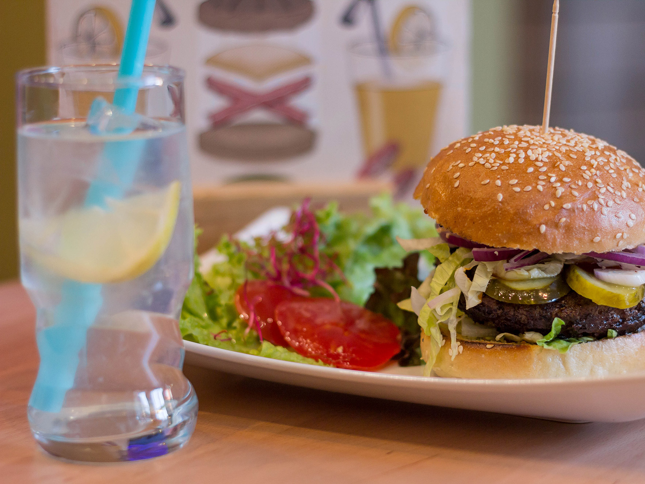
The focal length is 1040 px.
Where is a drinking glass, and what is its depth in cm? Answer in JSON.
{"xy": [106, 259], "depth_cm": 37.0}
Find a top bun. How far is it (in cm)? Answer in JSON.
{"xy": [543, 192], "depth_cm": 44.6}
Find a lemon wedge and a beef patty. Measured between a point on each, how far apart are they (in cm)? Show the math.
Lemon wedge: at (105, 237), depth ≈ 36.9 cm
Beef patty: at (576, 313), depth ≈ 45.3 cm
Offset across the image ≈ 18.5 cm
Depth offset = 45.3 − 36.9 = 8.4 cm
Straight-line distance = √(offset across the image² + depth offset²) = √(18.5² + 8.4²) = 20.3 cm
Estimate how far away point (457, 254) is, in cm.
47.6
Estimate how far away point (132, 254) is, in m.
0.37
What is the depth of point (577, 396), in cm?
39.0
